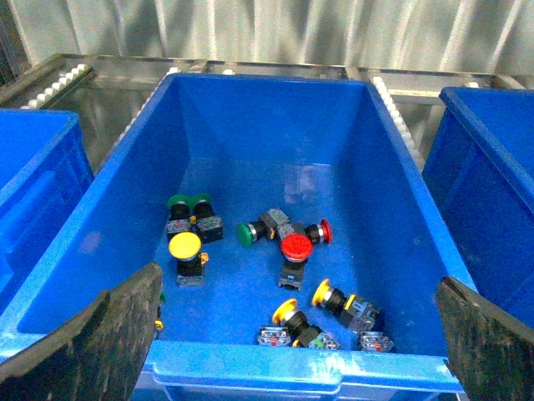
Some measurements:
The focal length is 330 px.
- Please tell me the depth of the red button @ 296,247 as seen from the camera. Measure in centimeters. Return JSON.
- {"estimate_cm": 43.6}
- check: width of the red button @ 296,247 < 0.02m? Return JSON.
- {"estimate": false}
